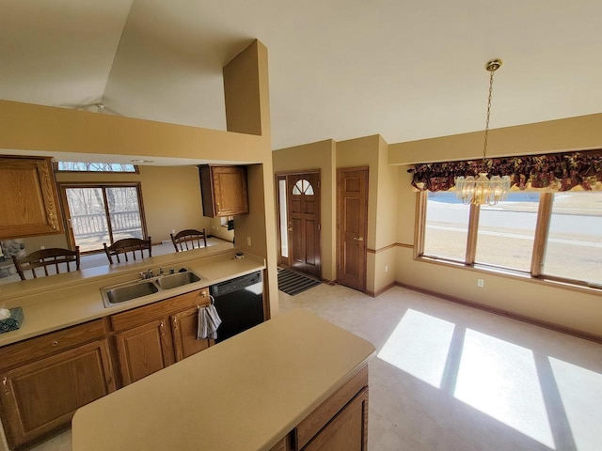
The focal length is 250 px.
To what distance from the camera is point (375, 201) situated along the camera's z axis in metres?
3.76

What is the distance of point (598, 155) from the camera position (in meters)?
2.52

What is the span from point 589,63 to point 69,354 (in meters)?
4.26

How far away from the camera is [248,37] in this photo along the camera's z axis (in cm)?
217

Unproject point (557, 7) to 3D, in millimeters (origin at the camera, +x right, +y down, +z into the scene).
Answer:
(1540, -1308, 1485)

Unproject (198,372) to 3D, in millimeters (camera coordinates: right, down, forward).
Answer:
(-479, 684, 1149)

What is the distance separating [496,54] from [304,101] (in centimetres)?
184

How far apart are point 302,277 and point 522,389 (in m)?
3.32

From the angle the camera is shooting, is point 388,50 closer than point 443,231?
Yes

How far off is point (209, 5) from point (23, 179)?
5.86 feet

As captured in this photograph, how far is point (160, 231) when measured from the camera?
7.36 m

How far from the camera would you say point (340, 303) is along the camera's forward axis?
3.75m

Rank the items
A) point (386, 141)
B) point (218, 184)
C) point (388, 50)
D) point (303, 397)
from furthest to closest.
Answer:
point (386, 141) > point (218, 184) > point (388, 50) > point (303, 397)

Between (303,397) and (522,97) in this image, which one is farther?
(522,97)

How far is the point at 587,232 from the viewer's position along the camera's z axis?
2820mm

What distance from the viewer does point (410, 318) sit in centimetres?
330

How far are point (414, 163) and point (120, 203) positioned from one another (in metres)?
7.30

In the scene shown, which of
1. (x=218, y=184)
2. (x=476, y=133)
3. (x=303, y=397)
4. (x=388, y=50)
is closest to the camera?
(x=303, y=397)

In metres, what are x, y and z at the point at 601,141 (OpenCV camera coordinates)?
(2.85, -0.80, 2.34)

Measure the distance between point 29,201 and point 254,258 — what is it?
6.00 feet

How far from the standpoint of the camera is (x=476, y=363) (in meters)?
2.47

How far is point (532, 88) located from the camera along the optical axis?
2.14 meters

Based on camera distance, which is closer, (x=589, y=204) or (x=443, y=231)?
(x=589, y=204)
